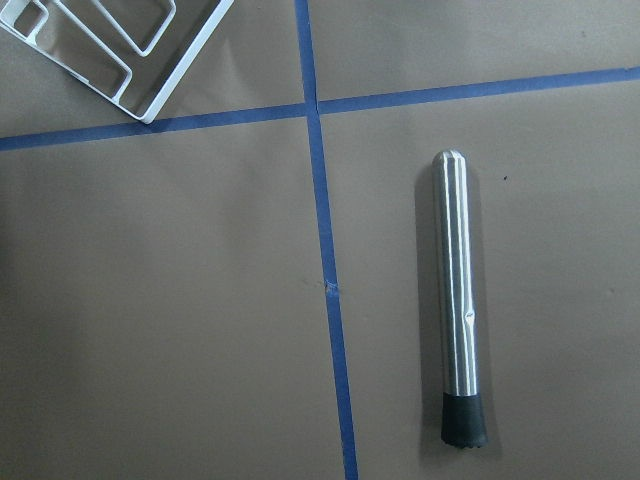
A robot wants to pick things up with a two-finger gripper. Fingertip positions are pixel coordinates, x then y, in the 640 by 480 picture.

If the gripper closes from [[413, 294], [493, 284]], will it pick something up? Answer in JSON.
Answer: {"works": true}

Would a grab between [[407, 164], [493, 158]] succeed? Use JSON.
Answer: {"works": false, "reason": "off_balance"}

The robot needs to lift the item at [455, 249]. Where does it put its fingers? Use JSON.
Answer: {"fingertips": [[423, 294], [484, 289]]}

